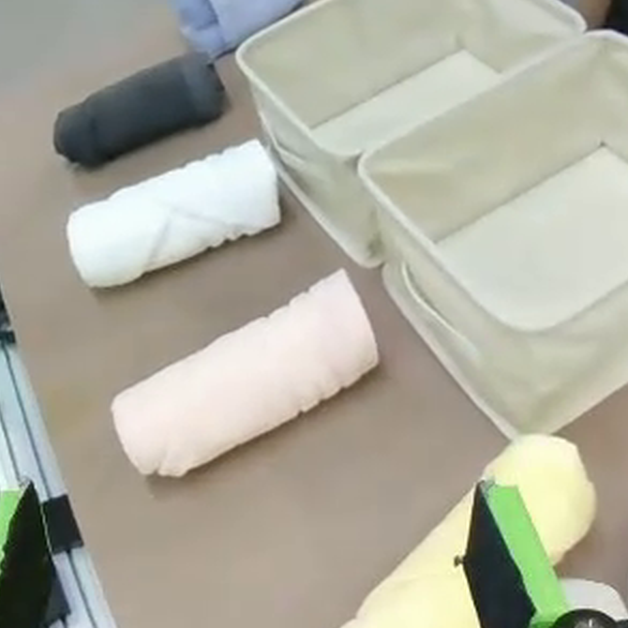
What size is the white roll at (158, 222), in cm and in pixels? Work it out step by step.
Actual span ≈ 21.1 cm
Edges: (71, 256), (277, 177)
Span in the image = √((277 − 71)² + (256 − 177)²) = 221 px
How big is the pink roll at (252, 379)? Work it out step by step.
Actual span ≈ 21.0 cm
Edges: (125, 451), (365, 317)
Span in the image = √((365 − 125)² + (451 − 317)²) = 275 px
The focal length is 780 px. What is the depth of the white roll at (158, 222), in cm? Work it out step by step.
Distance from the camera = focal length × actual span / span in the image = 780 × 21.1 / 221 = 74.5 cm
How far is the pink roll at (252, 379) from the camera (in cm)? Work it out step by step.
Distance from the camera = focal length × actual span / span in the image = 780 × 21.0 / 275 = 59.6 cm
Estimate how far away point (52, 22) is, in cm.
306.4
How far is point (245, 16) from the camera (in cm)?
96.9
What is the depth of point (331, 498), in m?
0.581
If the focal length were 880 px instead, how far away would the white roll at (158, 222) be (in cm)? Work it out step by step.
Distance from the camera = focal length × actual span / span in the image = 880 × 21.1 / 221 = 84.0 cm
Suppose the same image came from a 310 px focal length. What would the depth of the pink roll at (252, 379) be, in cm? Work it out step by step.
Distance from the camera = focal length × actual span / span in the image = 310 × 21.0 / 275 = 23.7 cm
